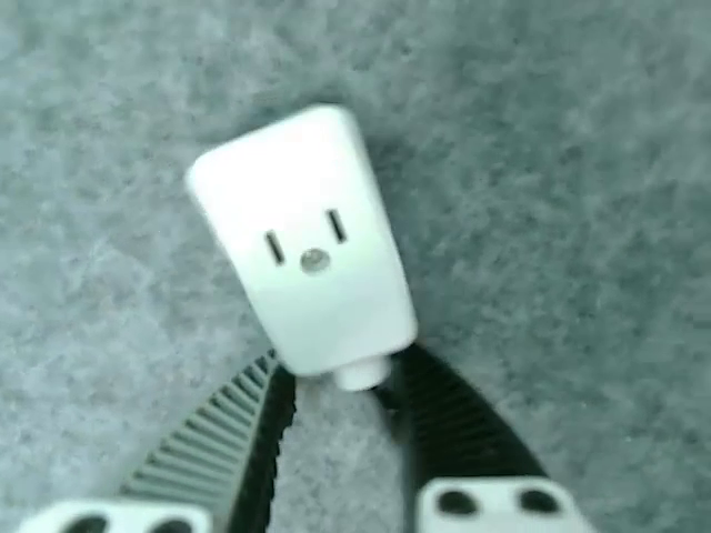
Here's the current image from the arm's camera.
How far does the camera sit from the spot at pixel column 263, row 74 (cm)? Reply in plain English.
The distance between the lens and the spot at pixel column 263, row 74 is 10.0cm.
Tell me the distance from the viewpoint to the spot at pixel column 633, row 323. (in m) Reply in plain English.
The estimated depth of the spot at pixel column 633, row 323 from the camera is 0.121m.
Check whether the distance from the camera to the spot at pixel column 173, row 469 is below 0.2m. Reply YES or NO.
YES
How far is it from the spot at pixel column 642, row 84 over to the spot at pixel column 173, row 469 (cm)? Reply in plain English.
The spot at pixel column 642, row 84 and the spot at pixel column 173, row 469 sit about 11.5cm from each other.
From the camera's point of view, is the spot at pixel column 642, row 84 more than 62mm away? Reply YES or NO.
YES
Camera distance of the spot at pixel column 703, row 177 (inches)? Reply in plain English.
The spot at pixel column 703, row 177 has a depth from the camera of 4.3in.
